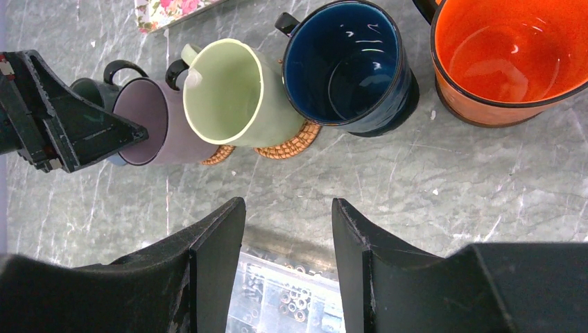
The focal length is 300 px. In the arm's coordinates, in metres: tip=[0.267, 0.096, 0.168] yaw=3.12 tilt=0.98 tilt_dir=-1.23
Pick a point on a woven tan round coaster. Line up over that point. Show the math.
Woven tan round coaster: pixel (292, 147)
Spot straight below the gripper: (372, 188)
Error right in the picture ≈ -0.081 m
Error up in the picture ≈ 0.042 m
Picture right, in the arm's axes = (cos(yaw), sin(yaw)) = (cos(3.12), sin(3.12)) = (-1.000, 0.022)
Picture up, in the arm's axes = (-sin(yaw), cos(yaw)) = (-0.022, -1.000)
Move = error right · picture right + error up · picture up = -0.081 · (-1.000, 0.022) + 0.042 · (-0.022, -1.000) = (0.080, -0.044) m
Goal = tip + move = (0.267, 0.096) + (0.080, -0.044) = (0.347, 0.052) m
Length of the move = √(0.080² + (-0.044)²) = 0.091 m
Lined up before the move (within 0.02 m)? 0.091 ≥ 0.02, so no
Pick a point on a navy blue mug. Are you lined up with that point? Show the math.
Navy blue mug: pixel (349, 81)
Spot straight below the gripper: (372, 188)
Error right in the picture ≈ -0.017 m
Error up in the picture ≈ 0.103 m
Picture right, in the arm's axes = (cos(yaw), sin(yaw)) = (cos(3.12), sin(3.12)) = (-1.000, 0.022)
Picture up, in the arm's axes = (-sin(yaw), cos(yaw)) = (-0.022, -1.000)
Move = error right · picture right + error up · picture up = -0.017 · (-1.000, 0.022) + 0.103 · (-0.022, -1.000) = (0.015, -0.103) m
Goal = tip + move = (0.267, 0.096) + (0.015, -0.103) = (0.282, -0.007) m
Length of the move = √(0.015² + (-0.103)²) = 0.104 m
Lined up (within 0.02 m)? 0.104 ≥ 0.02, so no
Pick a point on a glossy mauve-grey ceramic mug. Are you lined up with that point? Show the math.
Glossy mauve-grey ceramic mug: pixel (150, 104)
Spot straight below the gripper: (372, 188)
Error right in the picture ≈ -0.223 m
Error up in the picture ≈ 0.090 m
Picture right, in the arm's axes = (cos(yaw), sin(yaw)) = (cos(3.12), sin(3.12)) = (-1.000, 0.022)
Picture up, in the arm's axes = (-sin(yaw), cos(yaw)) = (-0.022, -1.000)
Move = error right · picture right + error up · picture up = -0.223 · (-1.000, 0.022) + 0.090 · (-0.022, -1.000) = (0.221, -0.095) m
Goal = tip + move = (0.267, 0.096) + (0.221, -0.095) = (0.488, 0.001) m
Length of the move = √(0.221² + (-0.095)²) = 0.241 m
Lined up (within 0.02 m)? 0.241 ≥ 0.02, so no
